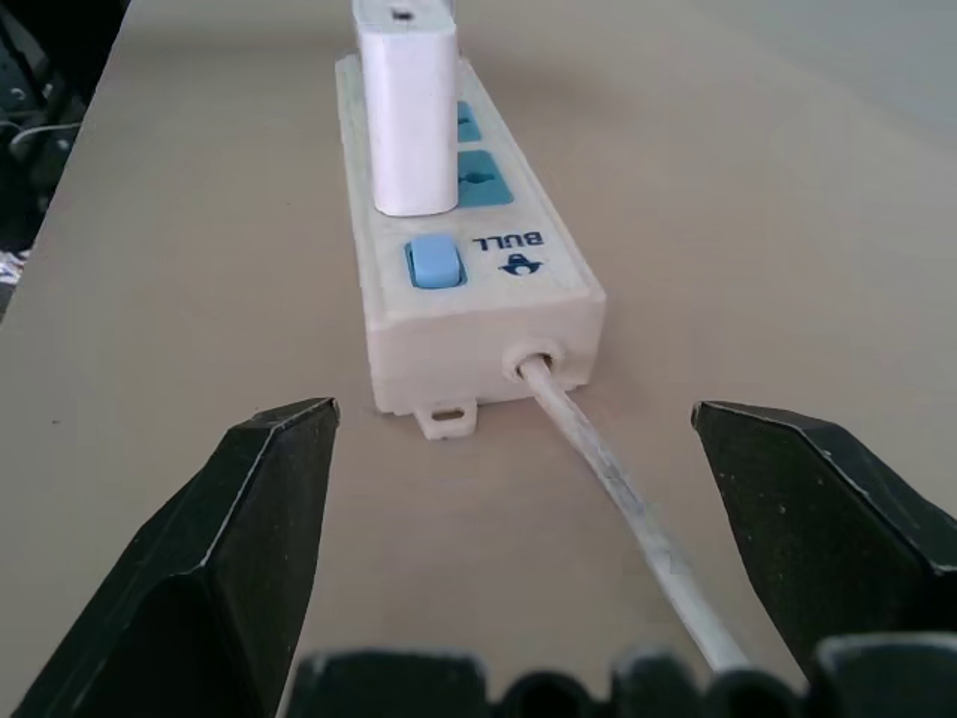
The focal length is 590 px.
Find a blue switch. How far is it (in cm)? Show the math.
Location: (429, 262)
Edge pixels: (409, 267), (460, 255)
Apparent size = sqrt((460 - 409)^2 + (267 - 255)^2) = 52 px
Actual size: about 1.3 cm
Distance from the camera = focal length * actual size / apparent size = 590 * 1.3 / 52 = 14.8 cm
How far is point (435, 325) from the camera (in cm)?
14.1
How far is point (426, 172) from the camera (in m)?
0.157
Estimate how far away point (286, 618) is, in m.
0.073
